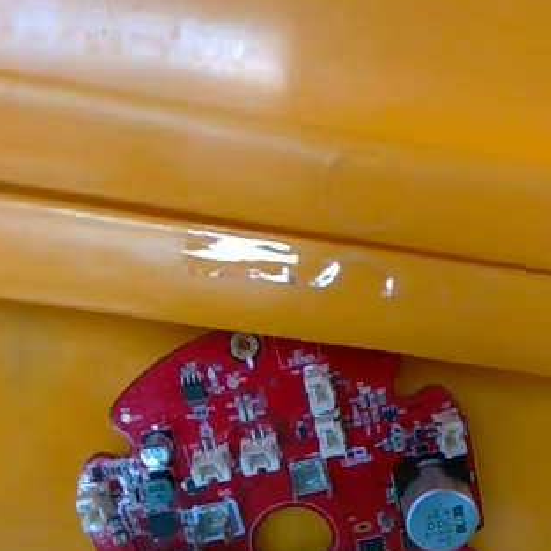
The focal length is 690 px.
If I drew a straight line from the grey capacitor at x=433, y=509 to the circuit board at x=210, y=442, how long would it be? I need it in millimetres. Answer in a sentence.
Going straight from the grey capacitor at x=433, y=509 to the circuit board at x=210, y=442 covers 52 mm.
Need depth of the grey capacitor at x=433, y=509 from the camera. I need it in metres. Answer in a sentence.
From the lens, the grey capacitor at x=433, y=509 is about 0.150 m away.
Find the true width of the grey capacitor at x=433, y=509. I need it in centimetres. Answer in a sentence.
A grasp on the grey capacitor at x=433, y=509 requires a jaw opening of about 1.7 cm.
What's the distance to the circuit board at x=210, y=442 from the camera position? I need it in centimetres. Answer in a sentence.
Relative to the camera, the circuit board at x=210, y=442 sits at a depth of 15.7 cm.
